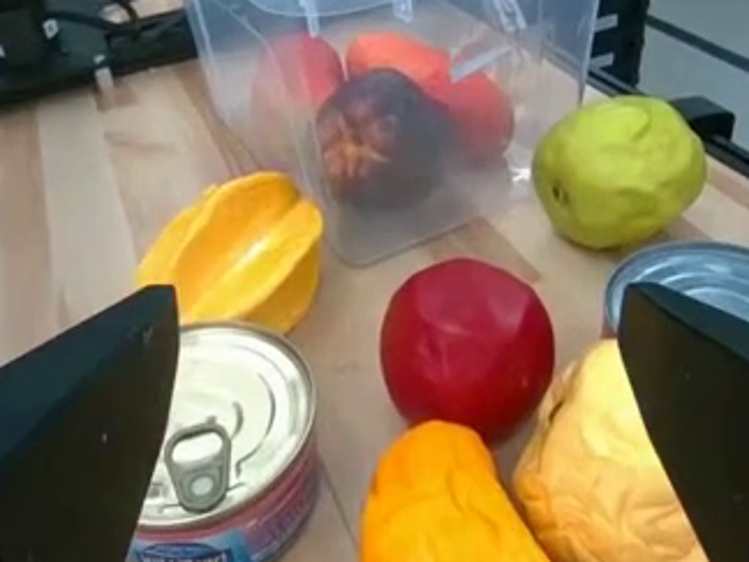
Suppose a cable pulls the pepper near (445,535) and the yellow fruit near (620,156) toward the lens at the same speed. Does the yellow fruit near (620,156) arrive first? no
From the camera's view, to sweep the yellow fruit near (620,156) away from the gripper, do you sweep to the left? no
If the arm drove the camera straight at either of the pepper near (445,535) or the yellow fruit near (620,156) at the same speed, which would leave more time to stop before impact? the yellow fruit
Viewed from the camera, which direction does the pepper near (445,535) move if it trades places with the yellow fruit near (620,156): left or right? right
